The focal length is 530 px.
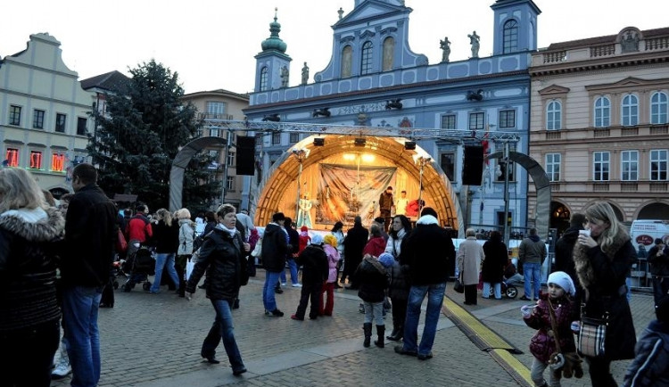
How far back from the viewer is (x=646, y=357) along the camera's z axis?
3027 mm

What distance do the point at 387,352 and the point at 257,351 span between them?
1750 millimetres

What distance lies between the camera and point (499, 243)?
533 inches

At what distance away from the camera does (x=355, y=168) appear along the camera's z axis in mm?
25266

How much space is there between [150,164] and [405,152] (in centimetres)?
1259

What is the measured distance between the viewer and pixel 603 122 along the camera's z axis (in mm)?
30828

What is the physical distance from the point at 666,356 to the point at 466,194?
64.8 feet

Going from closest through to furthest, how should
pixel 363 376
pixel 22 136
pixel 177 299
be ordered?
1. pixel 363 376
2. pixel 177 299
3. pixel 22 136

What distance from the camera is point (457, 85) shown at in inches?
1372

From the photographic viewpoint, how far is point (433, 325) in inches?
272

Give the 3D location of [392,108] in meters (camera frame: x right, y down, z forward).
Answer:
(4.01, -5.94, 37.28)

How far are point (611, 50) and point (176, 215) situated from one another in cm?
2821

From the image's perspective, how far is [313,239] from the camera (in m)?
9.71

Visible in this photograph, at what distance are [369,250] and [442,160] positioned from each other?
26.8 metres

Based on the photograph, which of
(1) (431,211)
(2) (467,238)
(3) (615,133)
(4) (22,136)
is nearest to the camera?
(1) (431,211)

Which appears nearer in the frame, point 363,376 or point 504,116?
point 363,376

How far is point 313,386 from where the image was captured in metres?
5.47

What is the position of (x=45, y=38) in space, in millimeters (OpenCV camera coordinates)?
(-22193, -11866, 40969)

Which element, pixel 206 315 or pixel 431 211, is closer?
pixel 431 211

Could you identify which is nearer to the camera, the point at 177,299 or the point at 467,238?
the point at 177,299

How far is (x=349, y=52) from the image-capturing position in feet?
133

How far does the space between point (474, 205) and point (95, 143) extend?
2239cm

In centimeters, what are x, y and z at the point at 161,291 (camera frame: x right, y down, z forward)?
(-385, 217, 1186)
